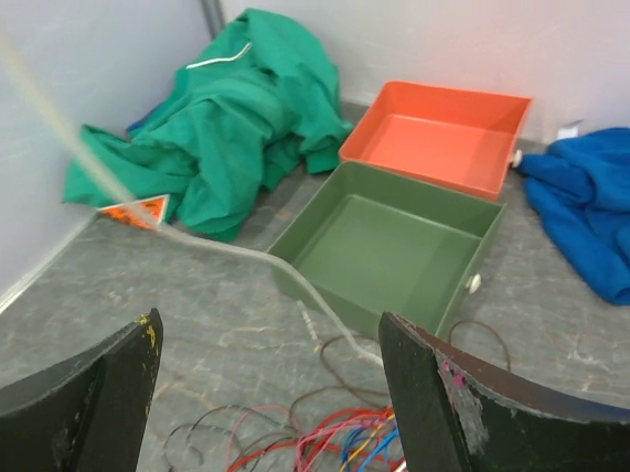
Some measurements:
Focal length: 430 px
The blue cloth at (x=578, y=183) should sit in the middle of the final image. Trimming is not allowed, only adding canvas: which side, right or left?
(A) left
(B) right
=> B
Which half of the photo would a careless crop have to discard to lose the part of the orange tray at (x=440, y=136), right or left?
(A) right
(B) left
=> A
